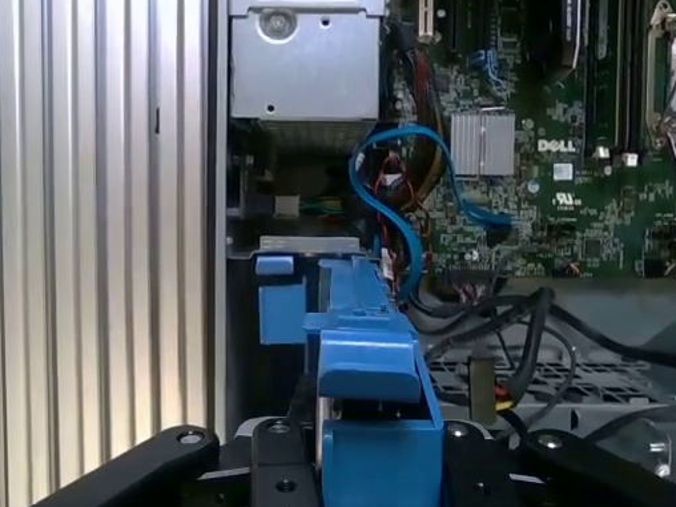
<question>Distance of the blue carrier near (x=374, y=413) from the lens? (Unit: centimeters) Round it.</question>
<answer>11 centimetres, roughly.</answer>
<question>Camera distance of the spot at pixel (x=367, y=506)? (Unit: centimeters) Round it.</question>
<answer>Depth: 10 centimetres.</answer>
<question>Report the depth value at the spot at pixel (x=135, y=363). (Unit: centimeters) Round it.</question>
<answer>38 centimetres.</answer>
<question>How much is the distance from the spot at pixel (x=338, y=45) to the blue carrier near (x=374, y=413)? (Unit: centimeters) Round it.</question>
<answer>About 16 centimetres apart.</answer>
